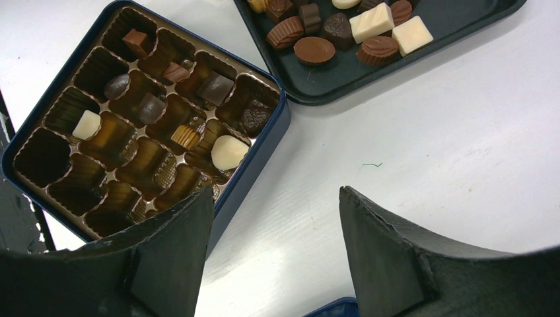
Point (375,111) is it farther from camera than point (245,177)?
Yes.

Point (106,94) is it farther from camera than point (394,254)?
Yes.

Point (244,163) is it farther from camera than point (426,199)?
No.

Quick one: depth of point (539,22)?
Around 25.9 centimeters.

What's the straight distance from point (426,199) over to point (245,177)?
Around 15.8 centimeters.

